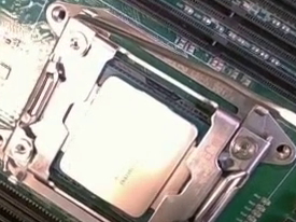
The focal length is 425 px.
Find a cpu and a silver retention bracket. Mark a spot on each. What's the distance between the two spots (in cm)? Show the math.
Cpu: at (126, 146), depth ≈ 15.5 cm
Silver retention bracket: at (240, 143), depth ≈ 14.5 cm
Gap across the image ≈ 3.9 cm
Depth gap = 15.5 - 14.5 = 1.0 cm
Distance = √(gap across the image² + depth gap²) = √(3.9² + 1.0²) = 4.0 cm
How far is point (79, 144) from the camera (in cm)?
16.0
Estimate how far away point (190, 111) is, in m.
0.149
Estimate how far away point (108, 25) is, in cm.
14.9
